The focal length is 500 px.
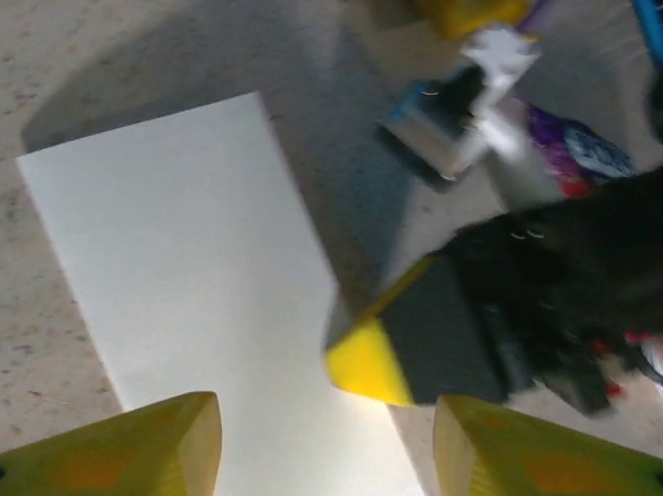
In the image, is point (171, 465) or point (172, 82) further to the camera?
point (172, 82)

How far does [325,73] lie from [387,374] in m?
0.16

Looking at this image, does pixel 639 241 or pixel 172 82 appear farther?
pixel 172 82

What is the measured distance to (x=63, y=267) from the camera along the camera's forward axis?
18.0 cm

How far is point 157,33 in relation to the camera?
0.703 ft

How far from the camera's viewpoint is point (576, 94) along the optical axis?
0.41 m

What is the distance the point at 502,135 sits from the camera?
0.616ft

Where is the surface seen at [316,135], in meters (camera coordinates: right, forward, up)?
(-0.008, 0.255, 0.058)

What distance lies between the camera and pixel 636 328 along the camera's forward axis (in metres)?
0.18

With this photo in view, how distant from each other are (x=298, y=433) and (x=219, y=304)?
68mm

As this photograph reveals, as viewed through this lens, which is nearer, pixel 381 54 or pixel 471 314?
pixel 471 314

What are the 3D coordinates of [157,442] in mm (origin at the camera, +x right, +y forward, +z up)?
(-25, 71, -28)

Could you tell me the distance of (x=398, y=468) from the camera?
25.1cm

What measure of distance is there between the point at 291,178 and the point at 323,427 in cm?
11.8

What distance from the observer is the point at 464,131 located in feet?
0.61

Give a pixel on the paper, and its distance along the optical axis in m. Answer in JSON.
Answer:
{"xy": [191, 290], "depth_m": 0.206}

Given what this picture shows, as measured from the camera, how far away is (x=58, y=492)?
0.06 metres

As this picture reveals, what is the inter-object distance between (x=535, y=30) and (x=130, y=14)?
32.0 centimetres
